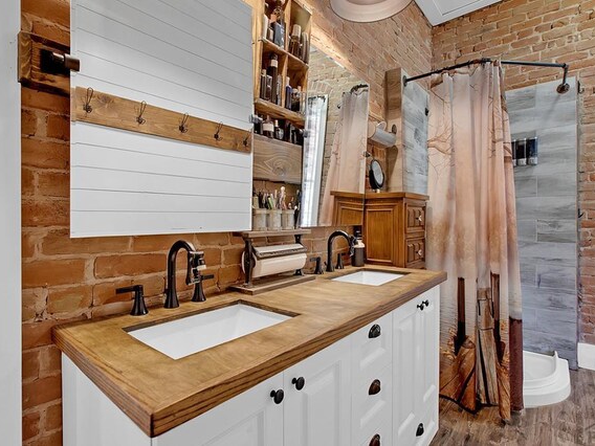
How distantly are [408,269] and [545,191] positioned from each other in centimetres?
185

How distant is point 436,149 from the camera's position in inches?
96.6

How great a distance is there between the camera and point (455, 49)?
12.0ft

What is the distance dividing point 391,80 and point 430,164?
0.82m

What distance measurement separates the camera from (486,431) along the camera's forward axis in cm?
198

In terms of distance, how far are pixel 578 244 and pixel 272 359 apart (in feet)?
10.9

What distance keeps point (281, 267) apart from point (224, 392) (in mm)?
842

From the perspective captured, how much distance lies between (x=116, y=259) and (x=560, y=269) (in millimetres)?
3371

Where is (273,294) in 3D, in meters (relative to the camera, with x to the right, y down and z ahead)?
(-0.10, 0.29, 1.34)

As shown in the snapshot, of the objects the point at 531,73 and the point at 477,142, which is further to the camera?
the point at 531,73

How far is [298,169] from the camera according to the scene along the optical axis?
1.77m

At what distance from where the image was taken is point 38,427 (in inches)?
35.2

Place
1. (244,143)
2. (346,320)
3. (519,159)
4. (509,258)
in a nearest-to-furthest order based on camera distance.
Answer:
(346,320), (244,143), (509,258), (519,159)

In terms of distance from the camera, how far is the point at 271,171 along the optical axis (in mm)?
1589

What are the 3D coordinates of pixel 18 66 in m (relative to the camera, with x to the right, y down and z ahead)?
(-0.72, -0.40, 0.85)

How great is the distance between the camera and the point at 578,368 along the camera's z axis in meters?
2.85

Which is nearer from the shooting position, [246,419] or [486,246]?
[246,419]

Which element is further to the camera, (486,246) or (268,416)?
(486,246)

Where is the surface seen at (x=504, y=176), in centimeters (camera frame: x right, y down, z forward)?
(132, -30, 218)

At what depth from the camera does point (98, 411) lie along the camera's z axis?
0.73 meters

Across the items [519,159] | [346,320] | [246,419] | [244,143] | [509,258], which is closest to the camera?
[246,419]

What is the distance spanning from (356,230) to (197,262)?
52.2 inches

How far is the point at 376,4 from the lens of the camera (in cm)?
170
